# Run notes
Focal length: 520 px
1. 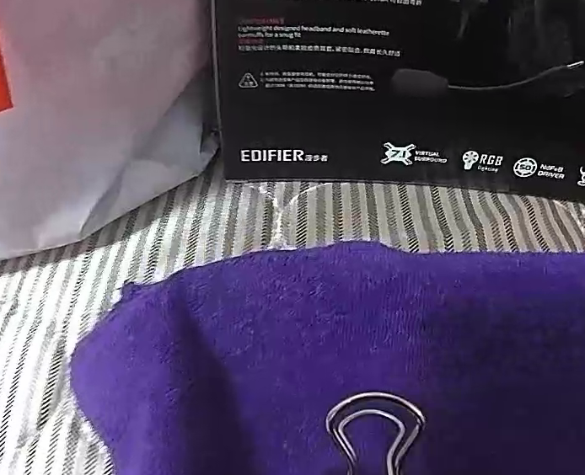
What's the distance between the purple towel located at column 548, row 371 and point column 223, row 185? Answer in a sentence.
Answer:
In the real scene, the purple towel located at column 548, row 371 and point column 223, row 185 are separated by 16.9cm, point to point.
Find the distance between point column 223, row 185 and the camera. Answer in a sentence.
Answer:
The camera sees point column 223, row 185 at a depth of 25.2cm.
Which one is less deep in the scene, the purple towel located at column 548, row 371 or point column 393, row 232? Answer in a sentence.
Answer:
Comparing the purple towel located at column 548, row 371 with point column 393, row 232, the nearer to the camera is the purple towel located at column 548, row 371.
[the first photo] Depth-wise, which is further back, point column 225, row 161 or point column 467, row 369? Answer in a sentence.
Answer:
Of point column 225, row 161 and point column 467, row 369, the one farther from the camera is point column 225, row 161.
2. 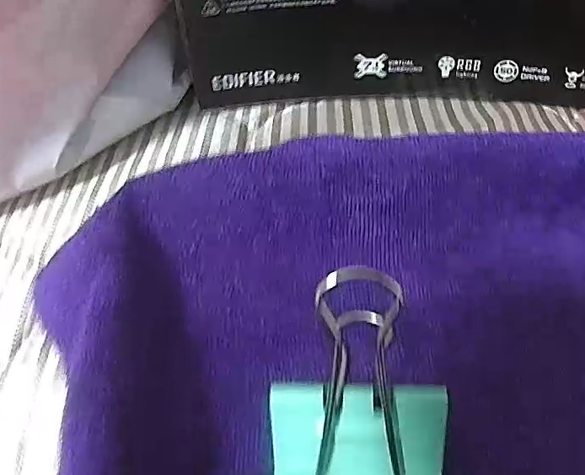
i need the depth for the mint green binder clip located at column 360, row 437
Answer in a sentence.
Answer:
The estimated depth of the mint green binder clip located at column 360, row 437 from the camera is 11.0cm.
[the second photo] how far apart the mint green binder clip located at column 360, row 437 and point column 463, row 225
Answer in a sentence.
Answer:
The mint green binder clip located at column 360, row 437 and point column 463, row 225 are 7.8cm apart.
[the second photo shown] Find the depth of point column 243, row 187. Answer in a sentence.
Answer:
Point column 243, row 187 has a depth from the camera of 15.3cm.
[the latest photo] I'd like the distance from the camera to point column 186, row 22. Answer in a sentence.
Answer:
The distance from the camera to point column 186, row 22 is 21.3cm.
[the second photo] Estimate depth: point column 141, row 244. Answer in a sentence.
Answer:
Along the camera's viewing axis, point column 141, row 244 is 14.5cm out.
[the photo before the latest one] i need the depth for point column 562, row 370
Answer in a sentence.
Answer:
From the lens, point column 562, row 370 is about 16.1cm away.
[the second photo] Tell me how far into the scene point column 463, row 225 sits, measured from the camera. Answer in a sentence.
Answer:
Point column 463, row 225 sits 15.6cm from the camera.
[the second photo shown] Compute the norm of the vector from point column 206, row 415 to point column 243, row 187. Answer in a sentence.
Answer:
In the real scene, point column 206, row 415 and point column 243, row 187 are separated by 6.6cm, point to point.
